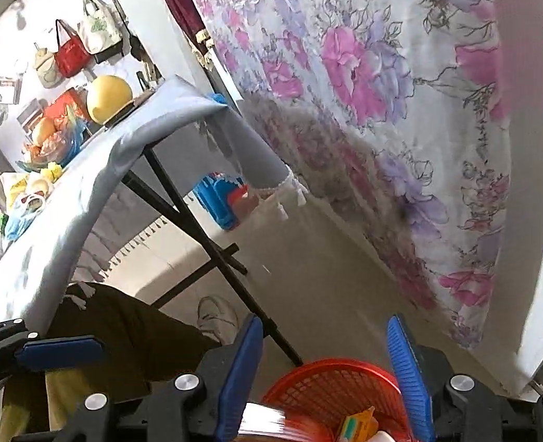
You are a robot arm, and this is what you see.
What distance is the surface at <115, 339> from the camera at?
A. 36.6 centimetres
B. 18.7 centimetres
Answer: A
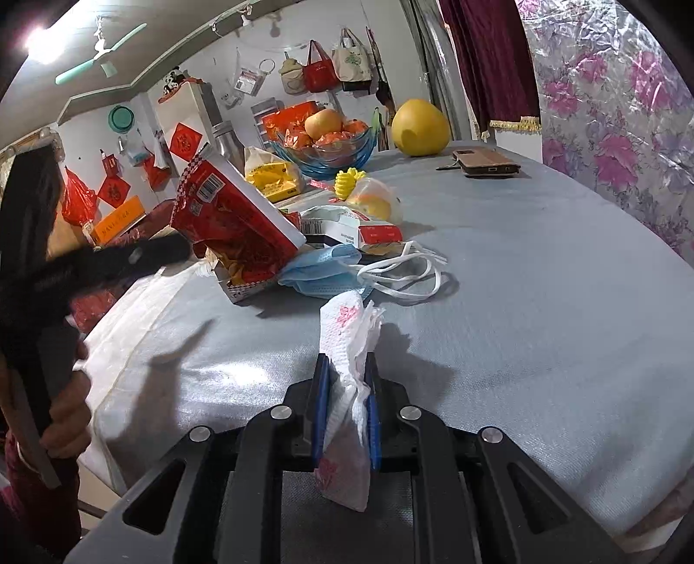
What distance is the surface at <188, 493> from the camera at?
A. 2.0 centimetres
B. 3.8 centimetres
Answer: B
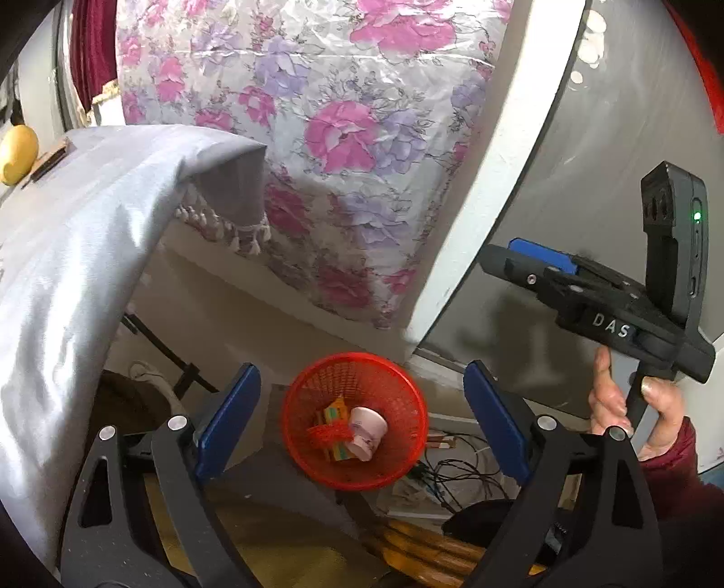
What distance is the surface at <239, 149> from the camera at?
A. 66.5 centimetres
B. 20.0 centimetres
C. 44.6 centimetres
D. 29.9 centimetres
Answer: B
